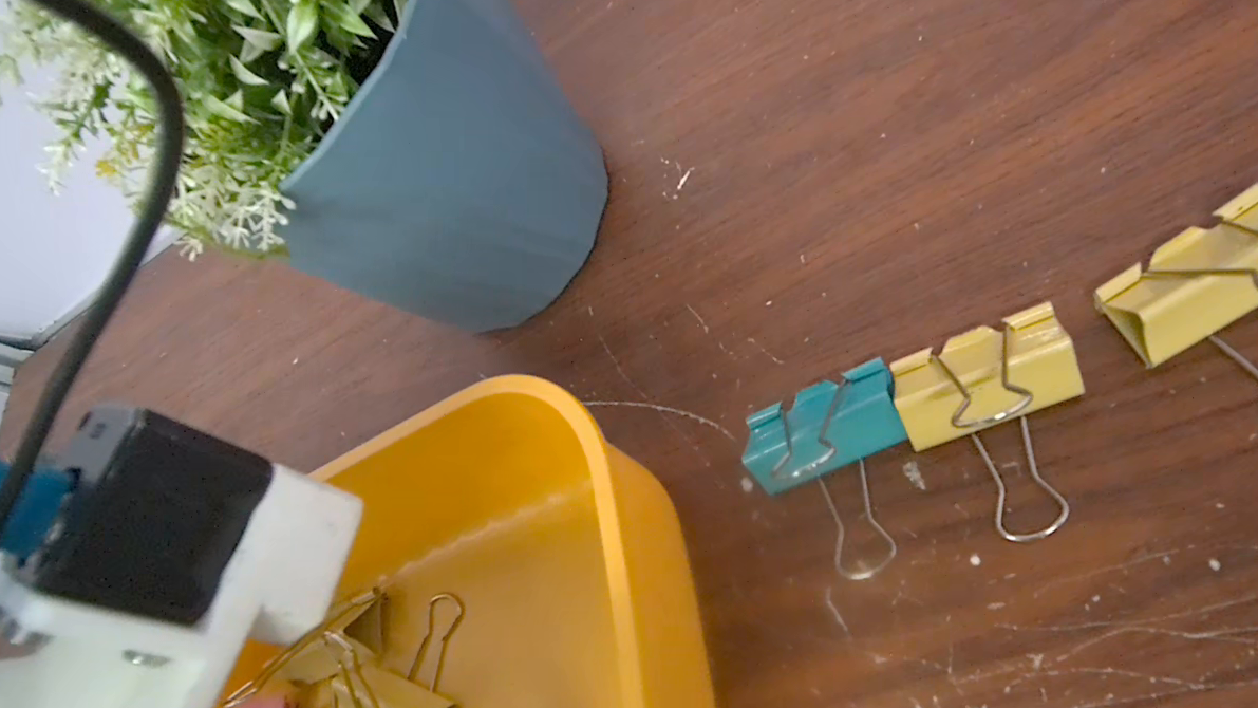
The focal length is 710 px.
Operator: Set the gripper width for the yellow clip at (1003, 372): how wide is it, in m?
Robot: 0.029 metres
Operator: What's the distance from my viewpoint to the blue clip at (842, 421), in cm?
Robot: 22.4 centimetres
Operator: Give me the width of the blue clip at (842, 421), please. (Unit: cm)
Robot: 2.7 centimetres
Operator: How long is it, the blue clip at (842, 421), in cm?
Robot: 5.1 centimetres
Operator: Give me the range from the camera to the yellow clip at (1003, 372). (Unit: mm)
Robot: 208 millimetres
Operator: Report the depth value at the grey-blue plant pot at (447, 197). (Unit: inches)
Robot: 9.7 inches
